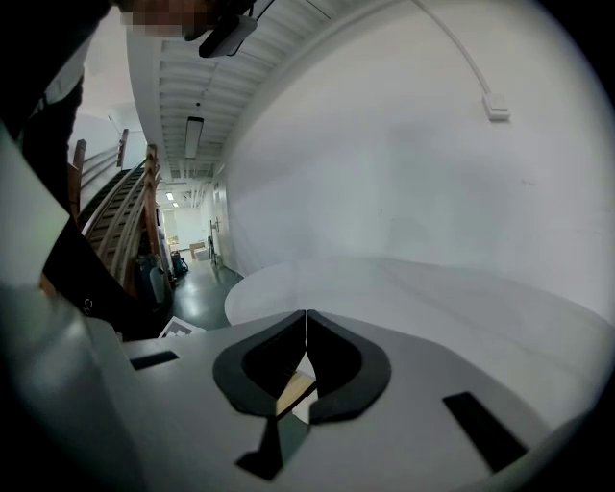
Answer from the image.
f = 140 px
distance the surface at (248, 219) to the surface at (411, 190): 117.3 centimetres
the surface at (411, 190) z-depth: 40.8 centimetres
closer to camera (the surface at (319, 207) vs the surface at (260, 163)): the surface at (319, 207)
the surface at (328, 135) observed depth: 54.9 centimetres
